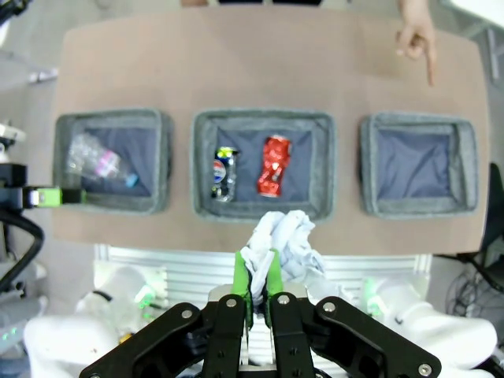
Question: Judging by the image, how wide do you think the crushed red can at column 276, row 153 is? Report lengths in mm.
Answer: ~47 mm

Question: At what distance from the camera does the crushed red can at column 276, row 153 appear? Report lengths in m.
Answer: ~0.581 m

